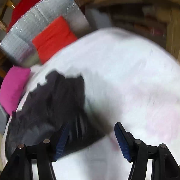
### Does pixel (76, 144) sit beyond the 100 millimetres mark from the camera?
yes

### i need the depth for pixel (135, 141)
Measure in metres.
~0.066 metres

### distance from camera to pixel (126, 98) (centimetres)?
~19.7 centimetres

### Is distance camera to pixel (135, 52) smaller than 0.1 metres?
no

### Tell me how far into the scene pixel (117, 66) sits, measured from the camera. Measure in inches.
~10.7 inches

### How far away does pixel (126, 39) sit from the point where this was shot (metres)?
~0.341 metres

